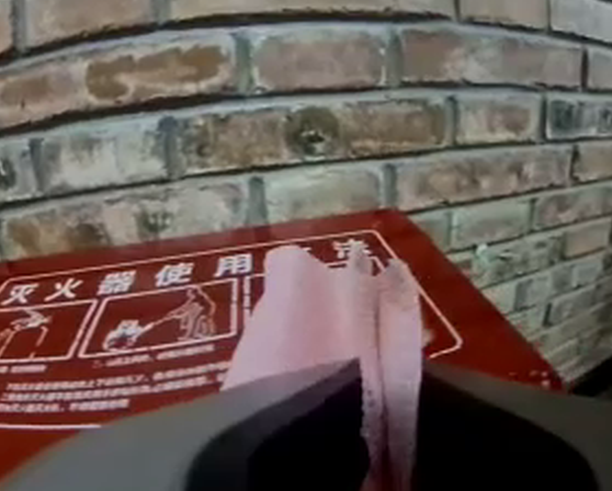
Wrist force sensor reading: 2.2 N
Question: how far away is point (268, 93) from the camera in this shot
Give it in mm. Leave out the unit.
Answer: 247

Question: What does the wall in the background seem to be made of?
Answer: Brick

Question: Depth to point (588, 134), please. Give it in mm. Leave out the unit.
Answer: 301

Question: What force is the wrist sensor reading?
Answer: 2.2 N

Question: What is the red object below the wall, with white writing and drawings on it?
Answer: A fire extinguisher box

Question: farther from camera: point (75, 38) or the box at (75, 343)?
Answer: point (75, 38)

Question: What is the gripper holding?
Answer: A pink cloth

